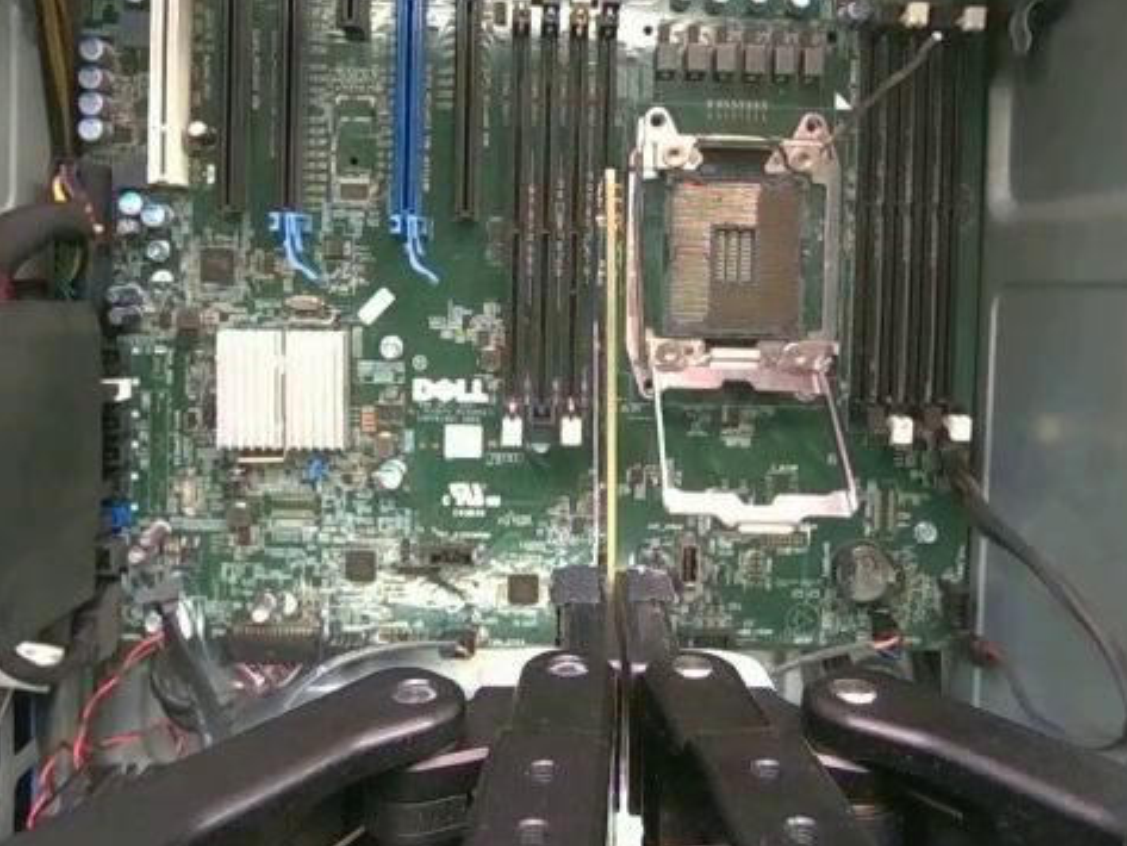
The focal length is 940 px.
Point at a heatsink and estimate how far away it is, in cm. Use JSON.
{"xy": [279, 380], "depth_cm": 32.9}
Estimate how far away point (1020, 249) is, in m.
0.32
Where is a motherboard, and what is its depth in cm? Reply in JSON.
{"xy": [546, 165], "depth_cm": 33.4}
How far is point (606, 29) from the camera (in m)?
0.33
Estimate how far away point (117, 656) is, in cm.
33.0
